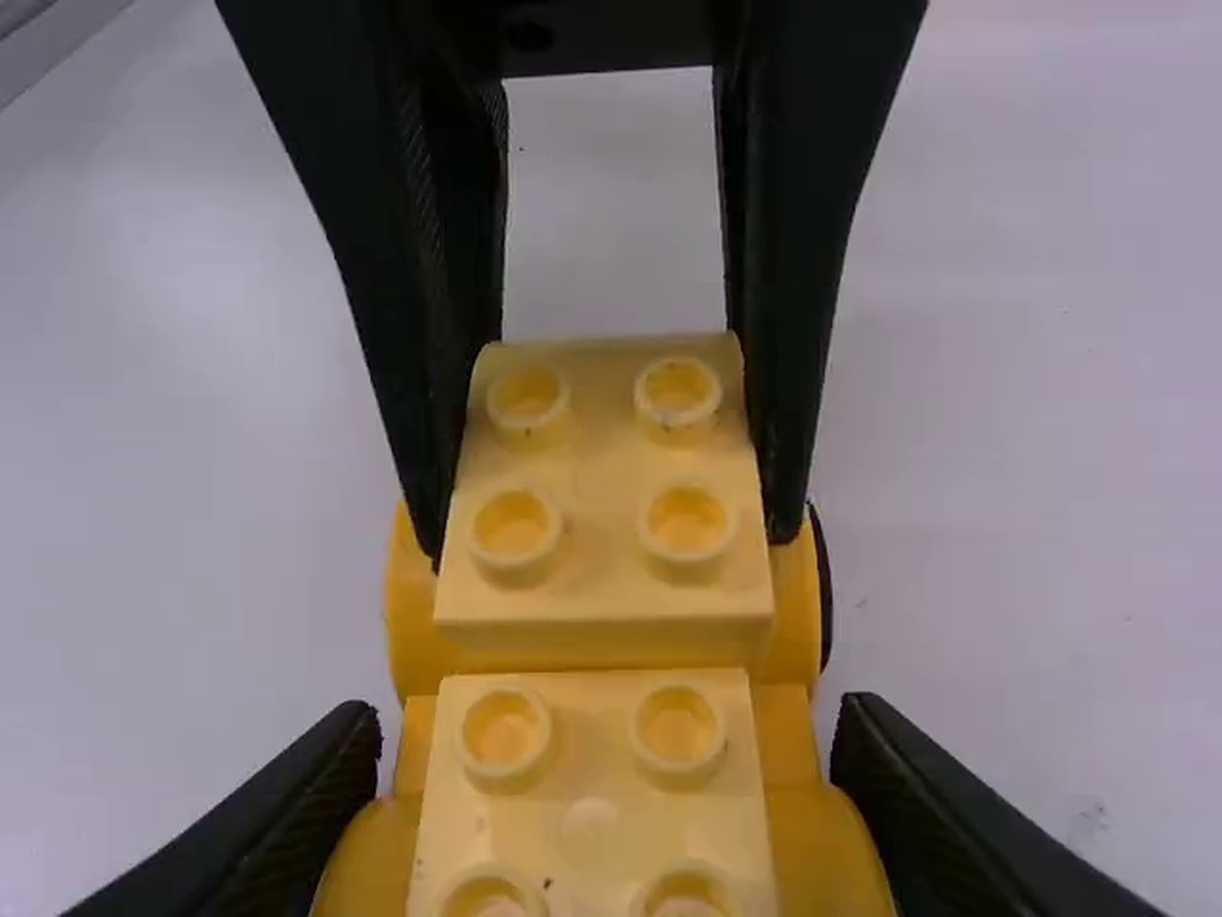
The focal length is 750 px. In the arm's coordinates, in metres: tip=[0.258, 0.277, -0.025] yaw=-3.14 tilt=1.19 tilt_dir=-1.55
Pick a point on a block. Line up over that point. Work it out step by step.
Block: at (592, 793)
Going straight down, the gripper lands at: (618, 742)
Offset right in the picture ≈ -0.002 m
Offset up in the picture ≈ -0.014 m
Picture right, in the arm's axes = (cos(yaw), sin(yaw)) = (cos(-3.14), sin(-3.14)) = (-1.000, -0.002)
Picture up, in the arm's axes = (-sin(yaw), cos(yaw)) = (0.002, -1.000)
Move = offset right × picture right + offset up × picture up = -0.002 × (-1.000, -0.002) + (-0.014) × (0.002, -1.000) = (0.002, 0.014) m
Goal = tip + move = (0.258, 0.277) + (0.002, 0.014) = (0.260, 0.291) m
Distance to move = √(0.002² + 0.014²) = 0.014 m
Lined up before the move (within 0.02 m)? 0.014 < 0.02, so yes
